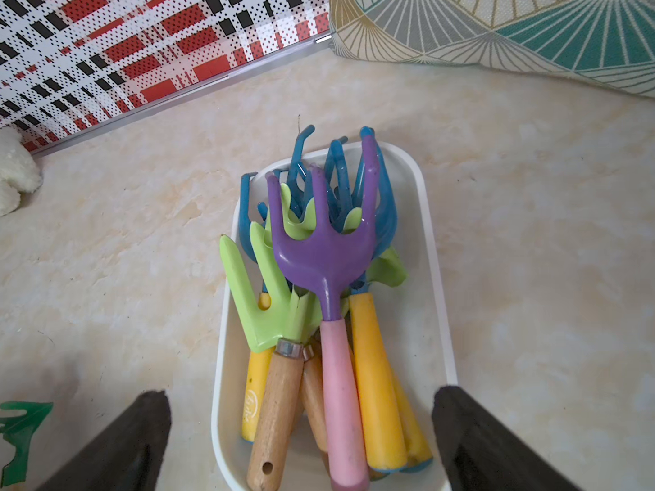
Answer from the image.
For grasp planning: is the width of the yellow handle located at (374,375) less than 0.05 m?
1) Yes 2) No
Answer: 1) Yes
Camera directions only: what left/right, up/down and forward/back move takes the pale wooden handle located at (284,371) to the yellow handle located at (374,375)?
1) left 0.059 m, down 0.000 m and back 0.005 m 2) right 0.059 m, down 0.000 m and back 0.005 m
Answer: 2) right 0.059 m, down 0.000 m and back 0.005 m
